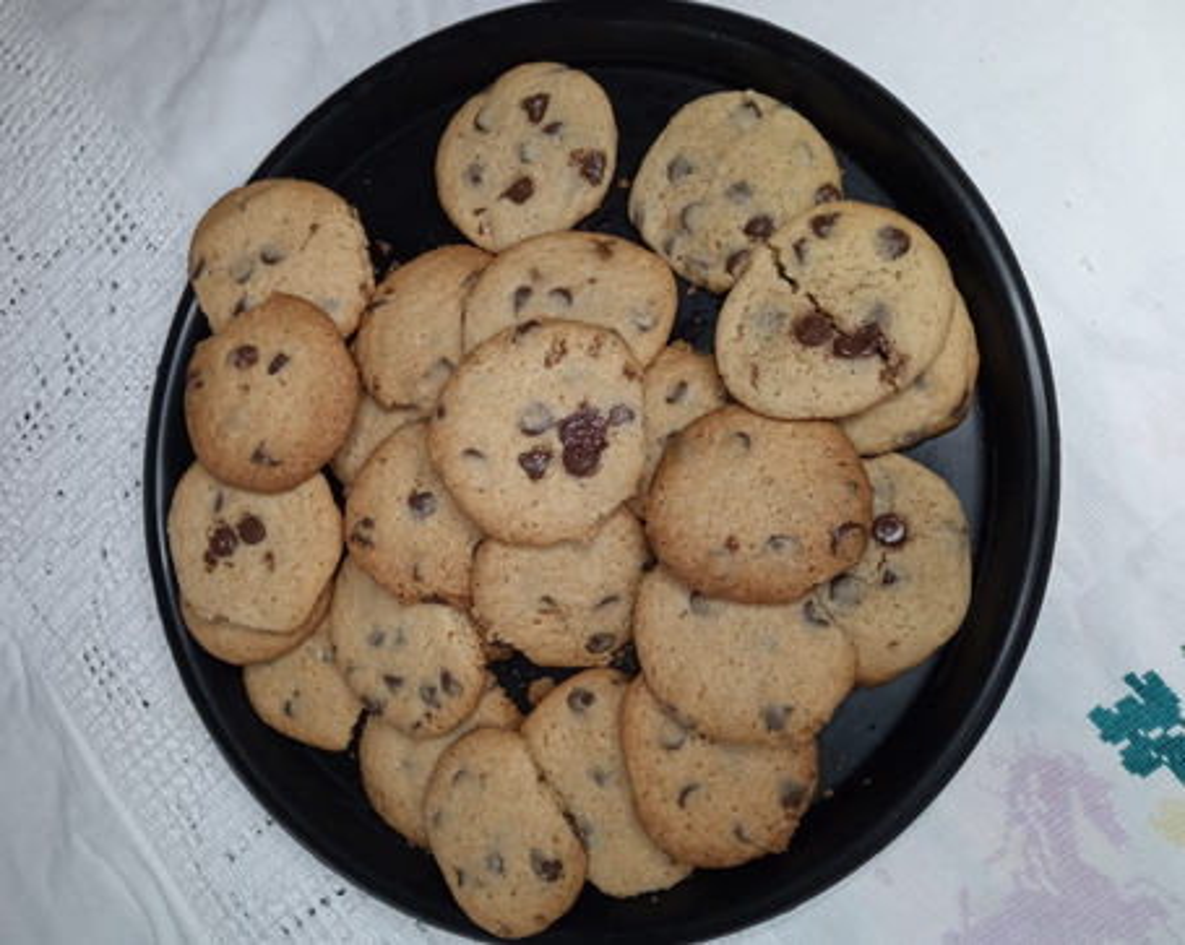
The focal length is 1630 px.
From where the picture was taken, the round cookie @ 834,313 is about 44 cm away.
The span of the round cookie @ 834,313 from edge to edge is 7 cm.
